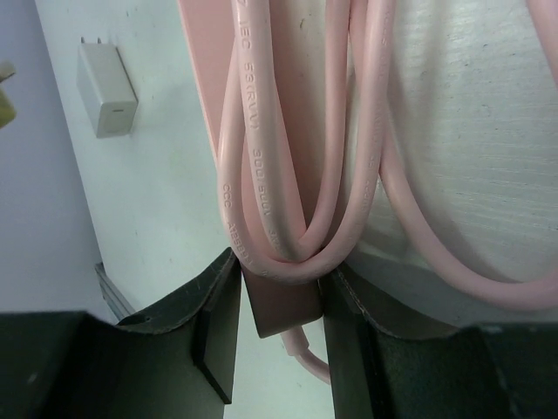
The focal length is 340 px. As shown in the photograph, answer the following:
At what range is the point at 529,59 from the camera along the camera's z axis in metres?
0.08

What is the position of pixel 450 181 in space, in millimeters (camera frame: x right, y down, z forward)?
(49, -10, 102)

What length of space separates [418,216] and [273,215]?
0.04 metres

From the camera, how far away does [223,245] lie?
0.739ft

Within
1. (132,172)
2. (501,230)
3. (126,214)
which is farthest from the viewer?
(126,214)

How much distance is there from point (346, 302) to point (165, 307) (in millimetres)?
45

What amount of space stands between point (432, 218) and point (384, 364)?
66mm

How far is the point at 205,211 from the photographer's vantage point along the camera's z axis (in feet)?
0.77

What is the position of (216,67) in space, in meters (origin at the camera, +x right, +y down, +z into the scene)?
(-0.024, -0.052, 0.120)

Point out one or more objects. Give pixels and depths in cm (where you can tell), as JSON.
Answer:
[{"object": "pink cable", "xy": [261, 175]}, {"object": "white charger", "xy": [106, 90], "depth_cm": 26.6}]

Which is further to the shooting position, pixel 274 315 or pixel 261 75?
pixel 274 315

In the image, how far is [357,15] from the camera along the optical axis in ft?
0.35

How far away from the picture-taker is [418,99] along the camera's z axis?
103 mm

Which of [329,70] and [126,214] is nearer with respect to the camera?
[329,70]

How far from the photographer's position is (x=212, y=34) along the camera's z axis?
0.12 m

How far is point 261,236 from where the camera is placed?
12.2cm

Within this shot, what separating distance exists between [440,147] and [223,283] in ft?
0.25

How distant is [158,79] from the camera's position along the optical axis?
0.777 ft
